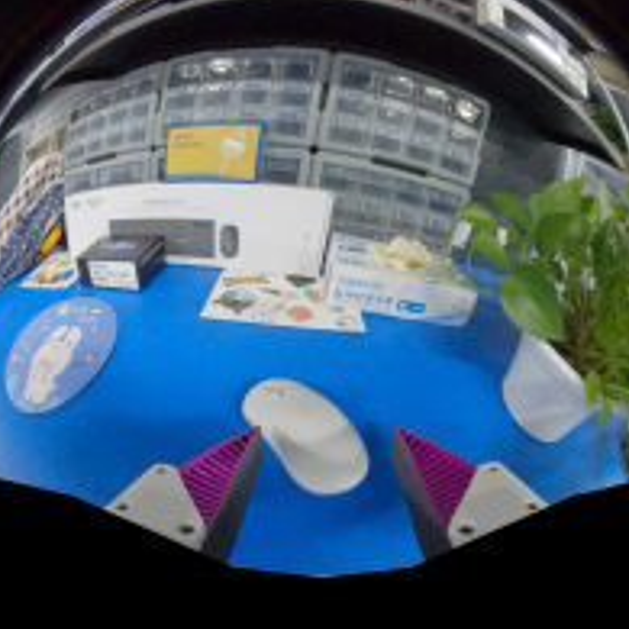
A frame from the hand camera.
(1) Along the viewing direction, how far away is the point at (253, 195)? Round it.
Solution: Approximately 37cm
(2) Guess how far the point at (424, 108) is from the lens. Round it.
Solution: Approximately 33cm
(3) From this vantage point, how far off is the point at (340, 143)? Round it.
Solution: Approximately 38cm
